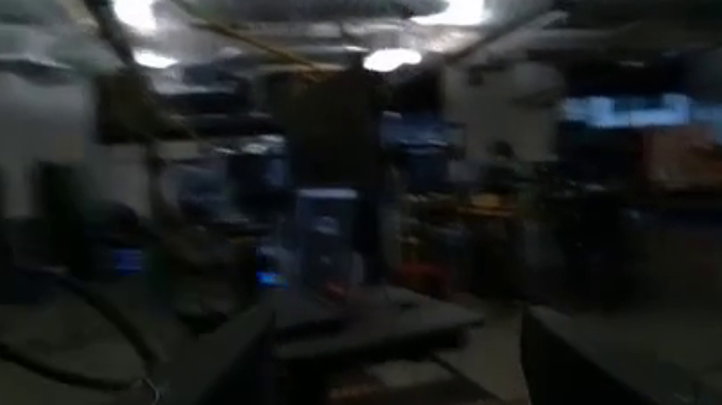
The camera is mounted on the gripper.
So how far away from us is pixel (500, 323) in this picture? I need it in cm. The depth is 440 cm.
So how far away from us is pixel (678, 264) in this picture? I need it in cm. The depth is 475 cm.
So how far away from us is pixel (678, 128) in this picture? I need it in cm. The depth is 483 cm.
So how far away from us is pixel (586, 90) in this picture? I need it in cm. The depth is 516 cm.
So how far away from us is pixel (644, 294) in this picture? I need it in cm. The depth is 486 cm.
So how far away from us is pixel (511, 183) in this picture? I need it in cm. The depth is 521 cm.
